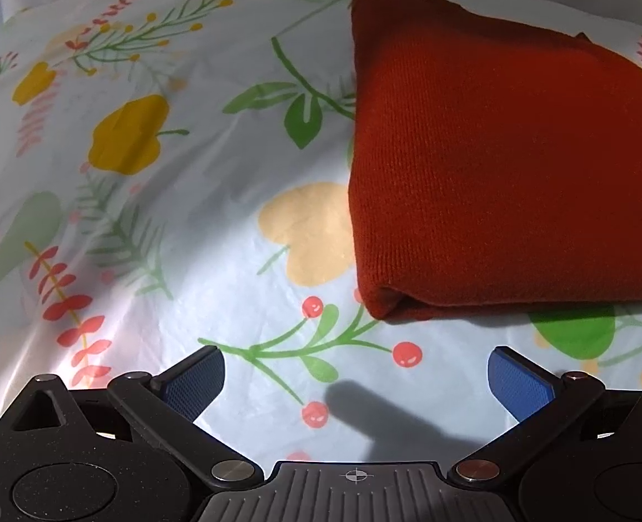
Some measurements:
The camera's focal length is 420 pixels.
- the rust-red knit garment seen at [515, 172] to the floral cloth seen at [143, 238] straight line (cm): 21
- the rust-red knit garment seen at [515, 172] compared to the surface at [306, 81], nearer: rust-red knit garment seen at [515, 172]
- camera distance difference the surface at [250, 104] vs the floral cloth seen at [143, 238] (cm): 5
